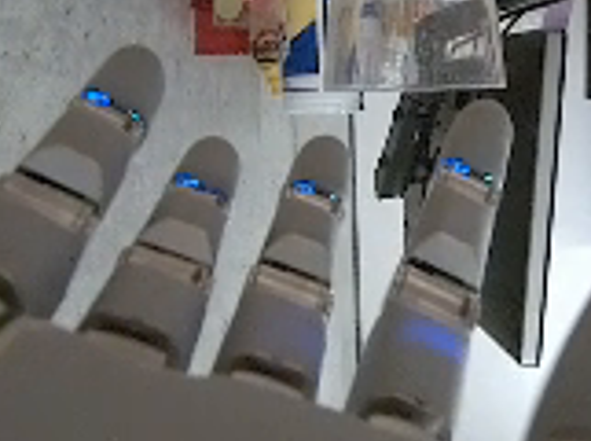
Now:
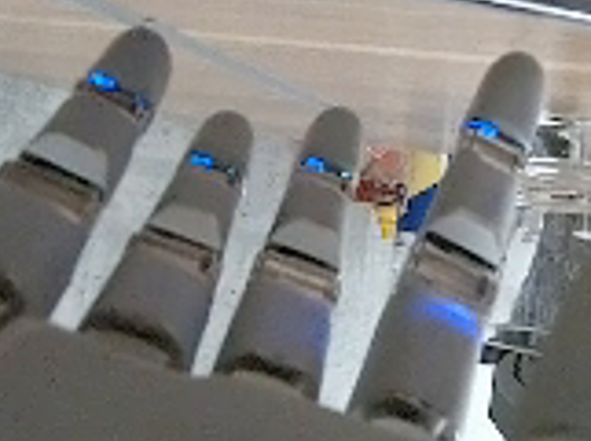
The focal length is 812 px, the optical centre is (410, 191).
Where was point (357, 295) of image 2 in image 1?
[258, 160]
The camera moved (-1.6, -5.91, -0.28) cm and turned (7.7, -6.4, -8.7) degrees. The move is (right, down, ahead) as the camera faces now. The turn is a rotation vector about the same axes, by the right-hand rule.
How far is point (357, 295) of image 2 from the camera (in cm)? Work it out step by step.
In image 1: (258, 160)
Lens distortion: small, but non-square pixels can throw off triangulation
Depth ≈ 149.1 cm
